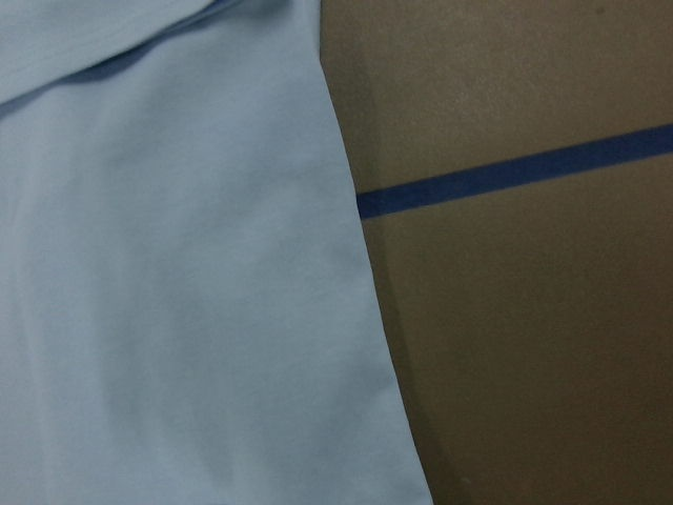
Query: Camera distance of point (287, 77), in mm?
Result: Around 184 mm.
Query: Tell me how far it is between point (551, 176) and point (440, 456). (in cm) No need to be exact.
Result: Around 10 cm.
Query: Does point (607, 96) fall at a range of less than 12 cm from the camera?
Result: No.
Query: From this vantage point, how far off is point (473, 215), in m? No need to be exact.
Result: Around 0.17 m.
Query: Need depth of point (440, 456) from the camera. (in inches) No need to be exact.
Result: Around 6 in.
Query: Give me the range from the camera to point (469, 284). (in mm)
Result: Around 169 mm.
